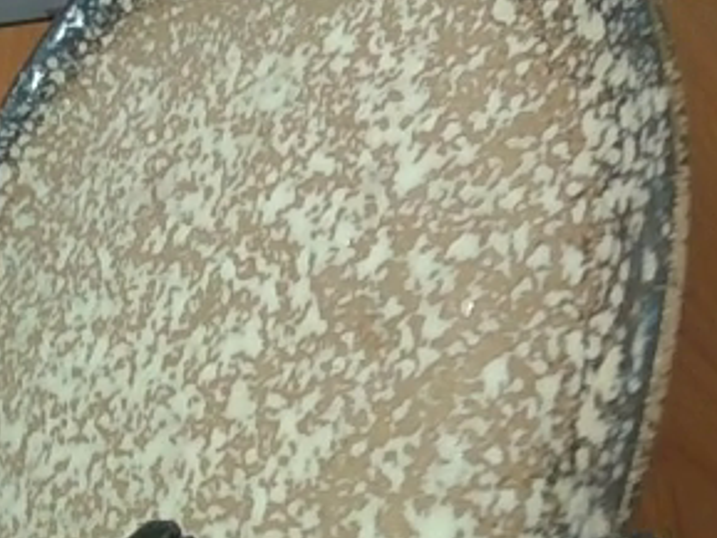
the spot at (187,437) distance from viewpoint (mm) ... 225
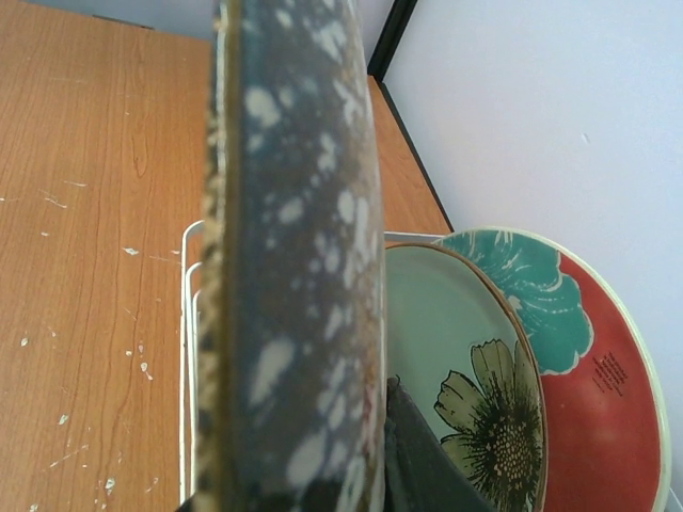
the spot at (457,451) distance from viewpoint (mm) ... 207
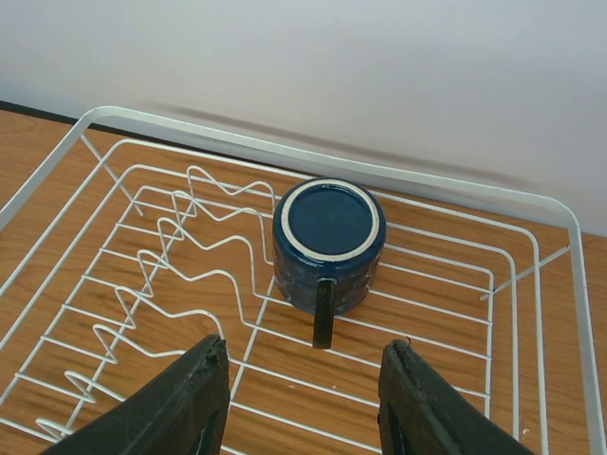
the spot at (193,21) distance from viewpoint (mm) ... 320
